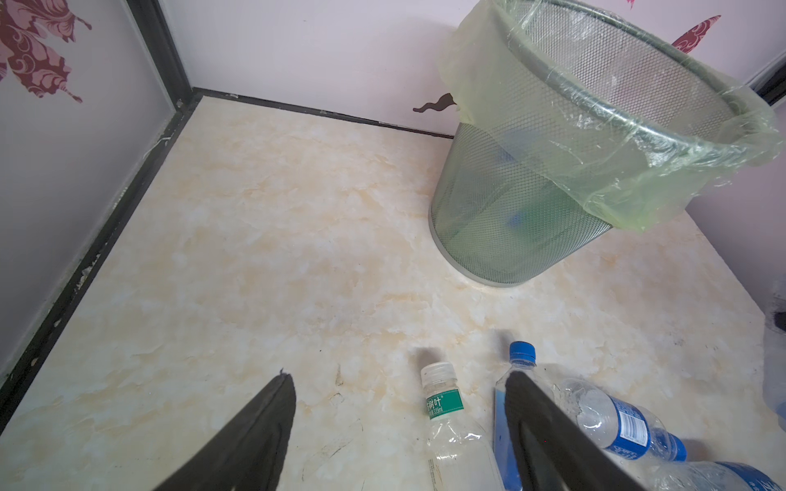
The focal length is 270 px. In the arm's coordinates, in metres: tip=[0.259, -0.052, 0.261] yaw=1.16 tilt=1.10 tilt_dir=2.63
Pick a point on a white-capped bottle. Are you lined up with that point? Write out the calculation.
White-capped bottle: at (462, 464)
Going straight down, the gripper lands at: (351, 430)
Error right in the image ≈ 0.113 m
Error up in the image ≈ -0.028 m
Image right, in the arm's axes = (cos(yaw), sin(yaw)) = (cos(1.16), sin(1.16)) = (0.399, 0.917)
Image up, in the arm's axes = (-sin(yaw), cos(yaw)) = (-0.917, 0.399)
Move = error right × image right + error up × image up = 0.113 × (0.399, 0.917) + (-0.028) × (-0.917, 0.399) = (0.071, 0.092) m
Target = tip + move = (0.259, -0.052) + (0.071, 0.092) = (0.330, 0.040) m
Distance to move = √(0.071² + 0.092²) = 0.116 m
Lined up (within 0.02 m)? 0.116 ≥ 0.02, so no
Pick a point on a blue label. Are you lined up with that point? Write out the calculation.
Blue label: at (629, 445)
Going straight down, the gripper lands at: (351, 430)
Error right in the image ≈ 0.304 m
Error up in the image ≈ -0.016 m
Image right, in the arm's axes = (cos(yaw), sin(yaw)) = (cos(1.16), sin(1.16)) = (0.399, 0.917)
Image up, in the arm's axes = (-sin(yaw), cos(yaw)) = (-0.917, 0.399)
Move = error right × image right + error up × image up = 0.304 × (0.399, 0.917) + (-0.016) × (-0.917, 0.399) = (0.136, 0.272) m
Target = tip + move = (0.259, -0.052) + (0.136, 0.272) = (0.395, 0.220) m
Distance to move = √(0.136² + 0.272²) = 0.304 m
Lined up (within 0.02 m)? 0.304 ≥ 0.02, so no
